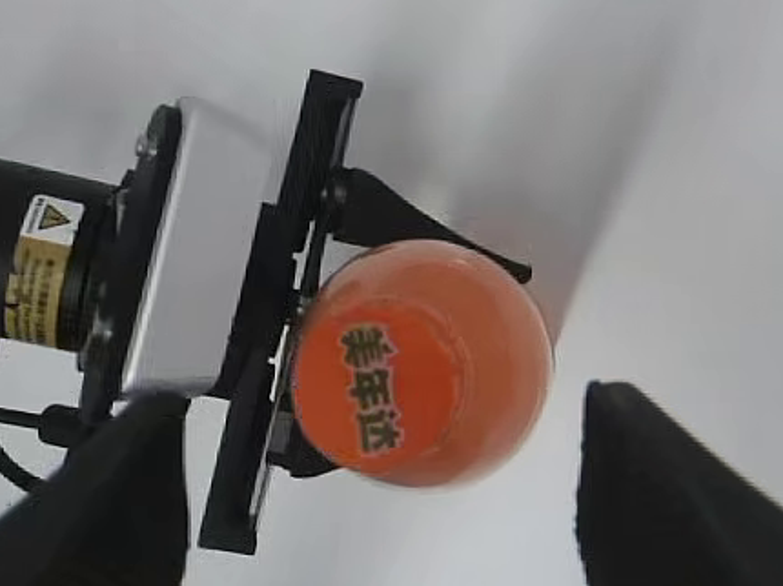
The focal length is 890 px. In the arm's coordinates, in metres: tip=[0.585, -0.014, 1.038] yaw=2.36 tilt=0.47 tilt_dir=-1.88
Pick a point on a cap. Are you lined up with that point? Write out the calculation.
Cap: at (376, 377)
Spot straight below the gripper: (421, 417)
Error right in the image ~ -0.008 m
Error up in the image ~ 0.006 m
Image right, in the arm's axes = (cos(yaw), sin(yaw)) = (cos(2.36), sin(2.36)) = (-0.710, 0.704)
Image up, in the arm's axes = (-sin(yaw), cos(yaw)) = (-0.704, -0.710)
Move = error right * image right + error up * image up = -0.008 * (-0.710, 0.704) + 0.006 * (-0.704, -0.710) = (0.001, -0.010) m
New position = tip + move = (0.585, -0.014) + (0.001, -0.010) = (0.586, -0.024) m
Length of the move = sqrt(0.001**2 + (-0.010)**2) = 0.010 m
Lined up (within 0.02 m)? 0.010 < 0.02, so yes
